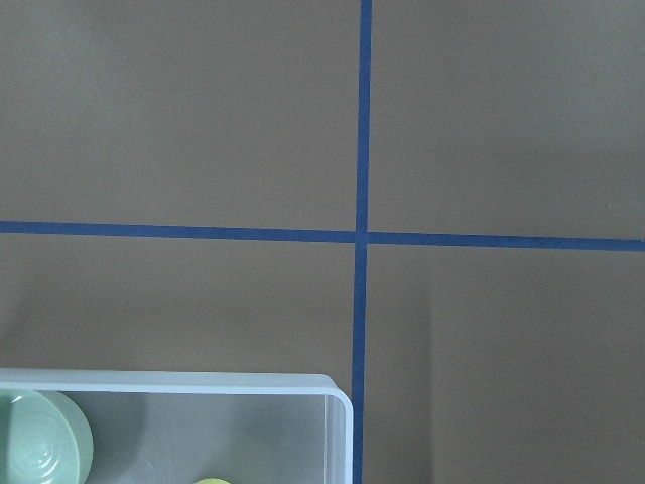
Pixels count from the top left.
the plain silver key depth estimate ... Plain silver key not found
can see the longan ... Nope
the bowl range from camera ... 37.4 cm
